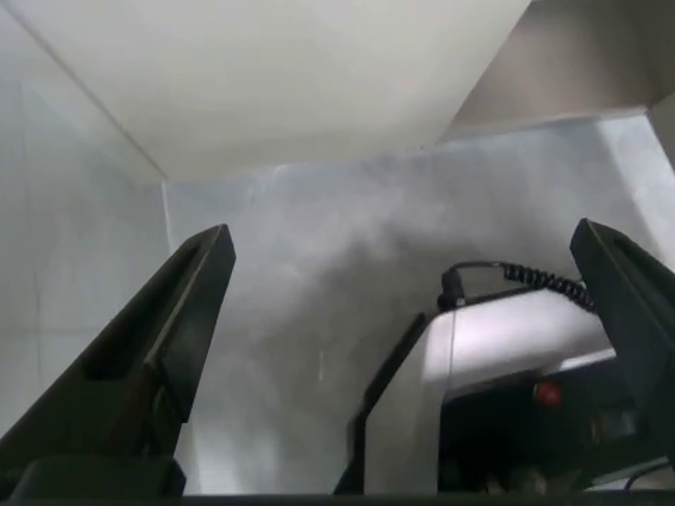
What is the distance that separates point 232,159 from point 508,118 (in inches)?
15.48

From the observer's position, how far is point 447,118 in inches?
22.52

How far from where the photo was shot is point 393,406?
0.522 meters

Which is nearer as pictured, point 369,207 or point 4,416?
point 4,416

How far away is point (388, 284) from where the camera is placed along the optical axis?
0.735 metres

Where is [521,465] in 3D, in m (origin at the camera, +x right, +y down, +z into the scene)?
(0.208, 0.242, 0.502)

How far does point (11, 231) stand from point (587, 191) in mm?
803

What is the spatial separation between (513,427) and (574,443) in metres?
0.074

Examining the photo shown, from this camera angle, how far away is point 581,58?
0.679 meters

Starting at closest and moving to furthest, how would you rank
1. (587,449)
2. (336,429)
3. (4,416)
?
(4,416) < (587,449) < (336,429)

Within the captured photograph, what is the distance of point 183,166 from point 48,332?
290 mm

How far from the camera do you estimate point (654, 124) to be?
0.661m

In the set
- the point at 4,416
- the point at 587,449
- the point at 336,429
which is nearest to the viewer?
the point at 4,416

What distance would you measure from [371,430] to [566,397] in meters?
0.229

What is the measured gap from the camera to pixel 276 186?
73.7 centimetres

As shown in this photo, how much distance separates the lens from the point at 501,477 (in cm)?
50.0

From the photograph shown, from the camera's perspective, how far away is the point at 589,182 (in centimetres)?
77.8

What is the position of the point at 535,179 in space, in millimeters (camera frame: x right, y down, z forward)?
(341, -128, 769)

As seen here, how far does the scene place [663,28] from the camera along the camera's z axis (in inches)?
24.33

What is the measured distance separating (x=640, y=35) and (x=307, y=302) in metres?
0.652

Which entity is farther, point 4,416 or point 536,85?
point 536,85

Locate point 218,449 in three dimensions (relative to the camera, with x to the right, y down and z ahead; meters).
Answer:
(-0.177, 0.294, 0.698)

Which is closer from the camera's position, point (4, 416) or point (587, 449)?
point (4, 416)
